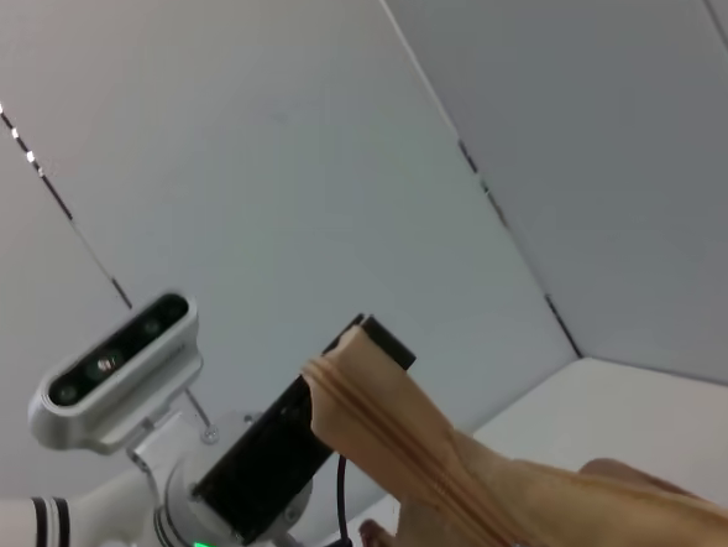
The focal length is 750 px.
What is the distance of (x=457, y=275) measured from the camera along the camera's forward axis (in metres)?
0.863

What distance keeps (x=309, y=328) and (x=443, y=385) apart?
0.564ft

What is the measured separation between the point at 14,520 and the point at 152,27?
507mm

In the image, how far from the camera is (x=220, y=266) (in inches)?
31.24

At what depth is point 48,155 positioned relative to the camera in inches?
29.35

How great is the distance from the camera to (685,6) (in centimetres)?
49.9

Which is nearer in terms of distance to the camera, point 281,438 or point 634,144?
point 281,438

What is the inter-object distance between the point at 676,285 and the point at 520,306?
0.242 meters

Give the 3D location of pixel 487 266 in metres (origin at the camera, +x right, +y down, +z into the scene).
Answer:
(0.144, -0.008, 0.872)

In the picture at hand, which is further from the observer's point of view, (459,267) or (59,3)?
(459,267)

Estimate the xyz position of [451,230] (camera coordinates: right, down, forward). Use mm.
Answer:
(101, -49, 858)

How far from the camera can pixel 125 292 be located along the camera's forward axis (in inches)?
30.31

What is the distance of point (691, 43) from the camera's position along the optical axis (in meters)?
0.510

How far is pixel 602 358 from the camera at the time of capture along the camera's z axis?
0.849m

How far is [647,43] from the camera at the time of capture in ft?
1.782

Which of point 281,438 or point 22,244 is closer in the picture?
point 281,438

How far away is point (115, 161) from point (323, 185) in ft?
0.704

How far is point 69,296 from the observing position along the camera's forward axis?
757mm

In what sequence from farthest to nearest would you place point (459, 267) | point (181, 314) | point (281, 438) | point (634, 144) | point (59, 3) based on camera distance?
1. point (459, 267)
2. point (59, 3)
3. point (634, 144)
4. point (181, 314)
5. point (281, 438)

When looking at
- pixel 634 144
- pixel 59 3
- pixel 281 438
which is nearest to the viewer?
pixel 281 438

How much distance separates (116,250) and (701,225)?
1.788ft

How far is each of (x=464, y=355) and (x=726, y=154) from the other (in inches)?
16.00

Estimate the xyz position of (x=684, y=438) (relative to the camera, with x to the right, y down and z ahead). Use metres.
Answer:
(0.267, 0.138, 0.629)
